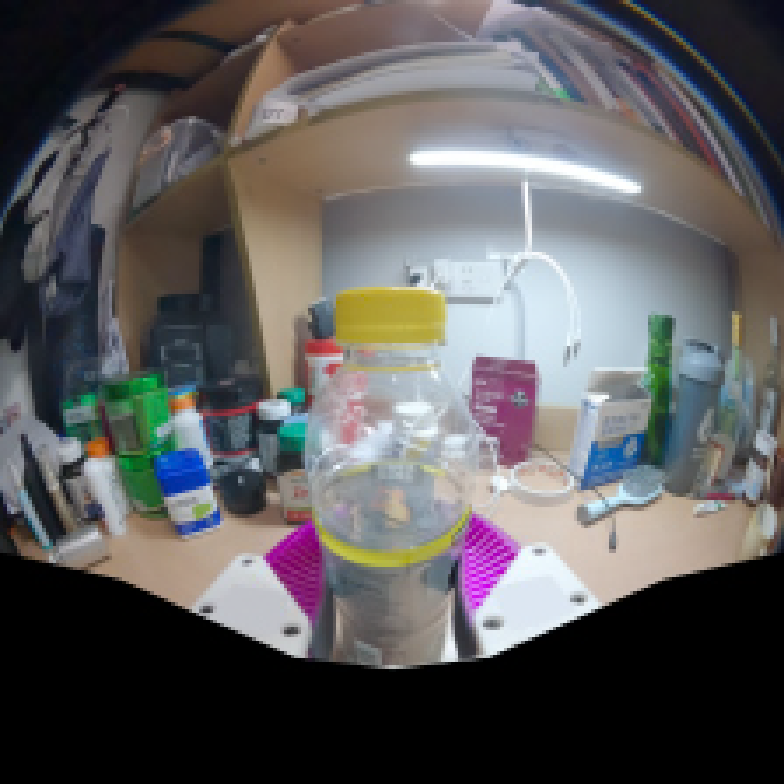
Question: 3cm wide hole, the yellow cap near 362,313 pass or not
(A) No
(B) Yes
Answer: (B)

Question: Estimate how far from the lens the yellow cap near 362,313 is.
(A) 11.7cm
(B) 5.4cm
(C) 8.0cm
(D) 3.7cm
Answer: (C)

Question: How long is the yellow cap near 362,313 physically?
(A) 1.8cm
(B) 2.9cm
(C) 1.1cm
Answer: (B)

